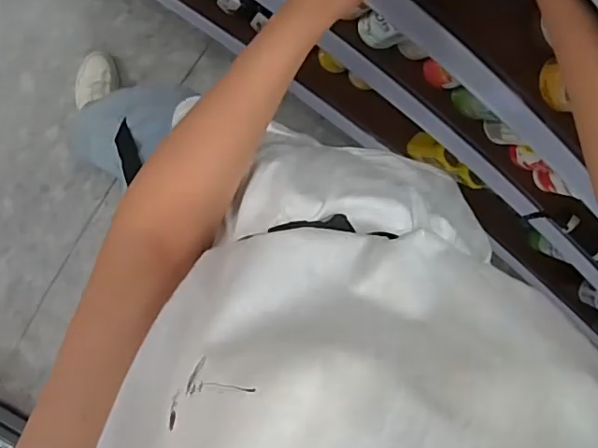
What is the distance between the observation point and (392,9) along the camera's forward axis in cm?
58.5

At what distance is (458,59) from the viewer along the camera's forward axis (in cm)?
59.6

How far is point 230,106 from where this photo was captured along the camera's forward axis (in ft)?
1.234

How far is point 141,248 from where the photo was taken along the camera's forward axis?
1.081ft

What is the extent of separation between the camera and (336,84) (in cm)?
111.0

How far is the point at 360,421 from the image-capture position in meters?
0.220

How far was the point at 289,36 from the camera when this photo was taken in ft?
1.350
